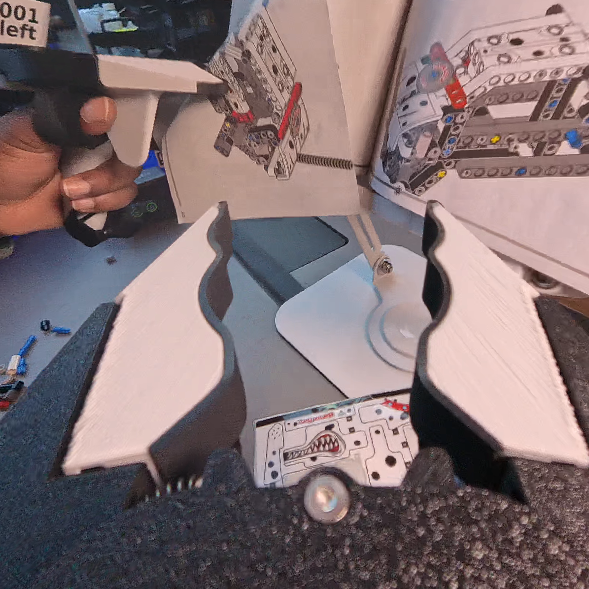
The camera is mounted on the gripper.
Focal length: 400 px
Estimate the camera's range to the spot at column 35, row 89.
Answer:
22 centimeters.
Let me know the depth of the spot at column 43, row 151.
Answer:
25 centimeters.
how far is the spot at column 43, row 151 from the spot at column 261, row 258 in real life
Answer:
24 centimeters.
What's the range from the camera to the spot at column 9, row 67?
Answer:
21 centimeters.
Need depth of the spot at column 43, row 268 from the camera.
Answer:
49 centimeters.
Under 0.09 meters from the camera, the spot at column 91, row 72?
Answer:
No.
